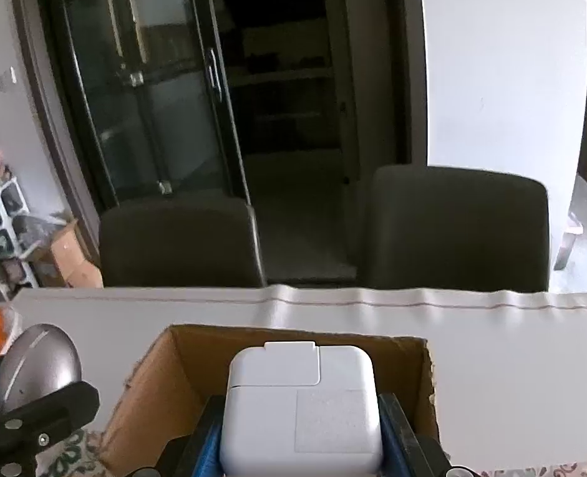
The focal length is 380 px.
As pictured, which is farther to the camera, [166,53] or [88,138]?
[88,138]

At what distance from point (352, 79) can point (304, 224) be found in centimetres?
105.6

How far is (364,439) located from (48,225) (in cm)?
191.1

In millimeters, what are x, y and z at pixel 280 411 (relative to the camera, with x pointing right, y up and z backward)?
(-4, -46, -96)

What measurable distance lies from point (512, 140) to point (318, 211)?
1.382m

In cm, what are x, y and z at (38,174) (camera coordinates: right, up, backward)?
(-124.5, 37.0, -159.1)

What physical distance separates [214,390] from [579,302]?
1.829ft

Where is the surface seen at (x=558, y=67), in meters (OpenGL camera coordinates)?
(0.888, 0.640, -1.003)

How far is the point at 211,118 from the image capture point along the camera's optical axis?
1464mm

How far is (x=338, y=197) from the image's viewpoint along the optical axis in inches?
100.76

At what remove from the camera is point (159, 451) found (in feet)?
0.967

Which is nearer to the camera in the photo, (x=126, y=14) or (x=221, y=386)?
(x=221, y=386)

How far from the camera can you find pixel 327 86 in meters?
2.969

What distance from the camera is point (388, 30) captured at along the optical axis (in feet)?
4.139

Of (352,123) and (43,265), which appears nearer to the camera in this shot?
(352,123)

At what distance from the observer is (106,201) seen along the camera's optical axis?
173.5 cm

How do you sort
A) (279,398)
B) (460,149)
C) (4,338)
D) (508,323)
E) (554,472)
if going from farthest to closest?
(460,149)
(4,338)
(508,323)
(554,472)
(279,398)

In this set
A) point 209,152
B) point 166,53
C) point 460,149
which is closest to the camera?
point 460,149

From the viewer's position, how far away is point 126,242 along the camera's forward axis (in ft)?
2.373

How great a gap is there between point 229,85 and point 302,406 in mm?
3318

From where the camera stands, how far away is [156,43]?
4.356ft

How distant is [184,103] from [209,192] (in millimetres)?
407

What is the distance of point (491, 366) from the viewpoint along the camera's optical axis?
1.377 feet
